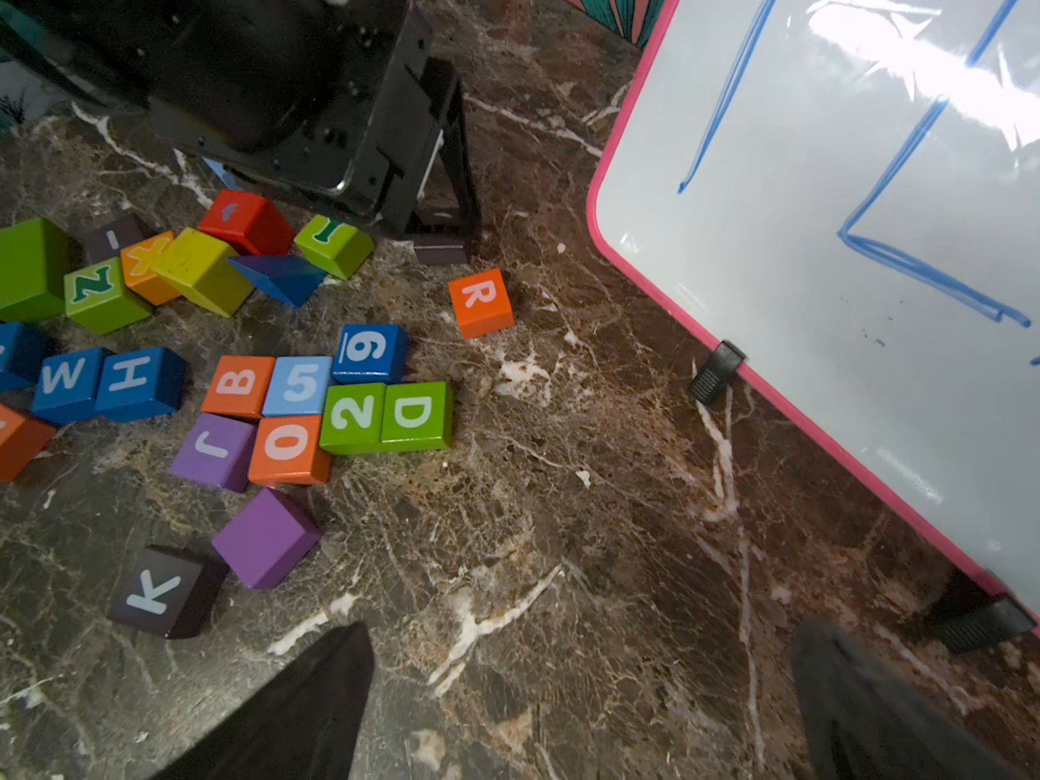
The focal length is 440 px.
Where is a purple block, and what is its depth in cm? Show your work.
Location: (266, 540)
Edges: (239, 513), (293, 567)
Size in pixels = sqrt((293 - 239)^2 + (567 - 513)^2) = 76 px
Physical size ≈ 3.3 cm
Depth = focal length * physical size / size in pixels = 440 * 3.3 / 76 = 19.1 cm
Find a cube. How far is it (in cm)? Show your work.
Location: (140, 377)
Edges: (133, 352), (146, 418)
Size in pixels = sqrt((146 - 133)^2 + (418 - 352)^2) = 67 px
Physical size ≈ 3.3 cm
Depth = focal length * physical size / size in pixels = 440 * 3.3 / 67 = 21.7 cm
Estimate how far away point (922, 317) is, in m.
0.17
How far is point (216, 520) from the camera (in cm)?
21.1
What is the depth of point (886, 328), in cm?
17.4
